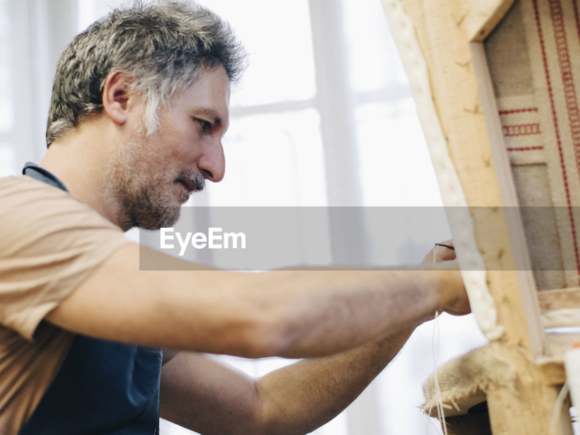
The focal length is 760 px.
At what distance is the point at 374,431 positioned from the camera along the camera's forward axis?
8.49 feet

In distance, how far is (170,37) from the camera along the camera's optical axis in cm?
131

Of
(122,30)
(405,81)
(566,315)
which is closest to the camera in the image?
(566,315)

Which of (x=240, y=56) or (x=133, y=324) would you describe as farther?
(x=240, y=56)

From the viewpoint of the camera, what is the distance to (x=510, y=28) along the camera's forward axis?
84 centimetres

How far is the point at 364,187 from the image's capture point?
9.02 feet

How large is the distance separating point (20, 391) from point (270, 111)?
2.04 metres

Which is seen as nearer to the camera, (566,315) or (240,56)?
(566,315)

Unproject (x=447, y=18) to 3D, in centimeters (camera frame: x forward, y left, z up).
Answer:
(83, -17, 21)

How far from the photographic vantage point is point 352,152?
9.15 feet

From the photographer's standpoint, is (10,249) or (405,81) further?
(405,81)

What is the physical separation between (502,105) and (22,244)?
1.82 ft

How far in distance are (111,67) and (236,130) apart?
1569mm

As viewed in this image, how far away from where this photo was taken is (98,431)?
0.99m

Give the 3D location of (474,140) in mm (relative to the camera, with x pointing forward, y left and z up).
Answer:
(796, -193, 80)

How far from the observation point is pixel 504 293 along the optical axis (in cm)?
77

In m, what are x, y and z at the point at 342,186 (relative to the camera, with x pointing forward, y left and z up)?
(2.76, -0.19, 0.11)

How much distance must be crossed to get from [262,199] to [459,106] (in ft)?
6.49

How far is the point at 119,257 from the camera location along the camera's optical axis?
2.69 ft

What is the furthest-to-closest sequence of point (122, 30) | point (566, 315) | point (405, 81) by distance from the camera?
1. point (405, 81)
2. point (122, 30)
3. point (566, 315)

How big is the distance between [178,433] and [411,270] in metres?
1.93

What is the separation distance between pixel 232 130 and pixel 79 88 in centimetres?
157

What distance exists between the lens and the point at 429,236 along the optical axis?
266 centimetres
